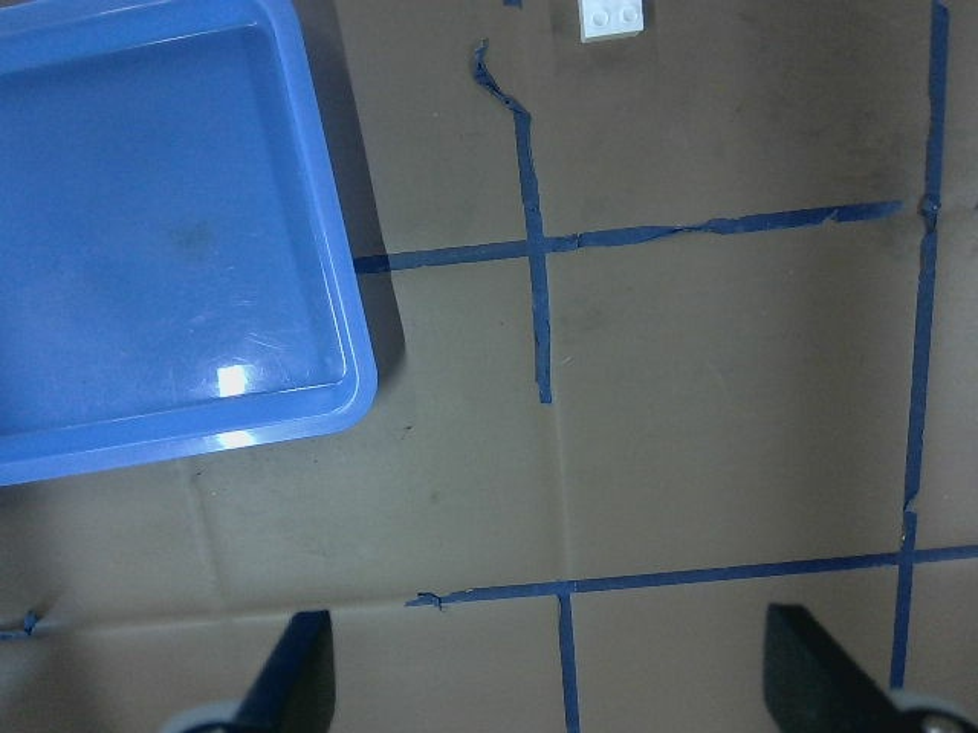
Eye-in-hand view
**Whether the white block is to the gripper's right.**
Yes.

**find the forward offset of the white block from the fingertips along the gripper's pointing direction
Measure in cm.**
24.0 cm.

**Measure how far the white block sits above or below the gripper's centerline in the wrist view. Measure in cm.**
Up 22.2 cm.

